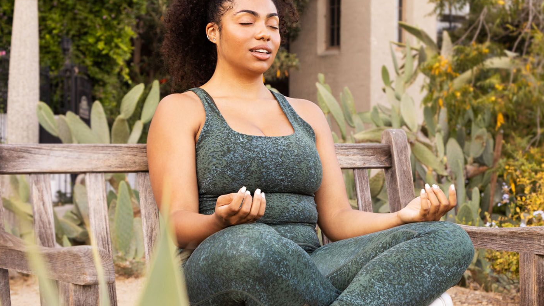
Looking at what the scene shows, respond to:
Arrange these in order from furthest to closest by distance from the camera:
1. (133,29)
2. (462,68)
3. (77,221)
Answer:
(133,29) > (462,68) > (77,221)

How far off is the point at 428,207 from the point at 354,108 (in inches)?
146

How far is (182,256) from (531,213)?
2844 mm

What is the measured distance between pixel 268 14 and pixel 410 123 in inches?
123

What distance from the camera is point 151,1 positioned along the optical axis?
12212mm

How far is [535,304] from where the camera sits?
7.39ft

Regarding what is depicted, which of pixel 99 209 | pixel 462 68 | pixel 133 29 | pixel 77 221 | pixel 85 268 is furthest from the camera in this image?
pixel 133 29

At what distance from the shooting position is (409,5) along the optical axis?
1531cm

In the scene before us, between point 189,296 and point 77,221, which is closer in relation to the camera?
point 189,296

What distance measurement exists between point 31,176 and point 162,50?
2.52ft

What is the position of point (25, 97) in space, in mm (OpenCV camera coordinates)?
(-2089, -472, 6282)

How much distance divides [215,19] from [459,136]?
4.15 meters

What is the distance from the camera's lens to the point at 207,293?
185 cm

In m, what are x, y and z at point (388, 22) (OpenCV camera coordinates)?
(2.31, -2.60, 14.68)

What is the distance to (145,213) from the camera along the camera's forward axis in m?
2.40

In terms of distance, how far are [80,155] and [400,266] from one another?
107cm

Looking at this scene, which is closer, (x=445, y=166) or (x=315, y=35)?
(x=445, y=166)

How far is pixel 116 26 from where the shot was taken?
10.5 m

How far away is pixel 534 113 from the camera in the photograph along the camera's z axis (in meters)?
6.66

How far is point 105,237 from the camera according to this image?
229cm

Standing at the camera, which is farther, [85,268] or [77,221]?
[77,221]

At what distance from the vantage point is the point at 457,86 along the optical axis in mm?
6022

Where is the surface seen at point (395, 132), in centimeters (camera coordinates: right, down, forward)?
(48, -8, 286)
